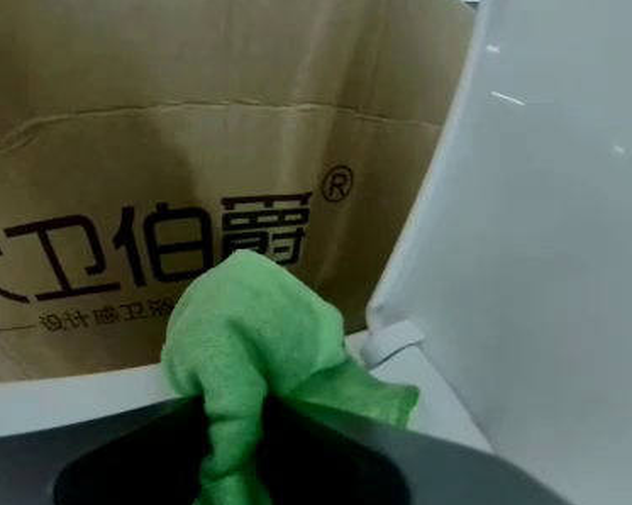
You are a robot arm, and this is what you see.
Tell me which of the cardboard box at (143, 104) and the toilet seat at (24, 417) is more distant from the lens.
The cardboard box
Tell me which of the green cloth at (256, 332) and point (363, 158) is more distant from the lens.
Point (363, 158)
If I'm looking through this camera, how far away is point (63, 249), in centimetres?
About 13 cm
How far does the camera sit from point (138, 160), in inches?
About 5 in
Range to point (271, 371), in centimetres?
About 9 cm
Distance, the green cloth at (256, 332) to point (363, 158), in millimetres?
About 190 mm
